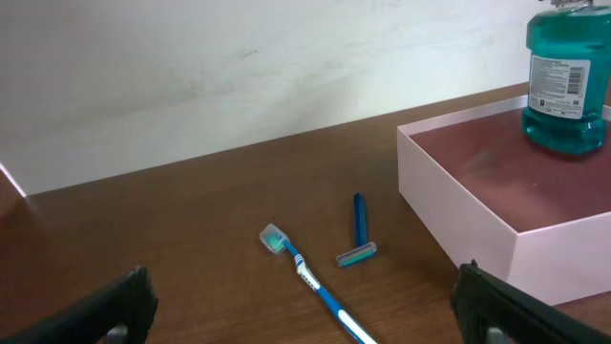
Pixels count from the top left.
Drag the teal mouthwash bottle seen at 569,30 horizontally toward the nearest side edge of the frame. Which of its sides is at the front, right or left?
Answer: Right.
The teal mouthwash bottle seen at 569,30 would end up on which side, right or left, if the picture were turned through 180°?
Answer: Left.
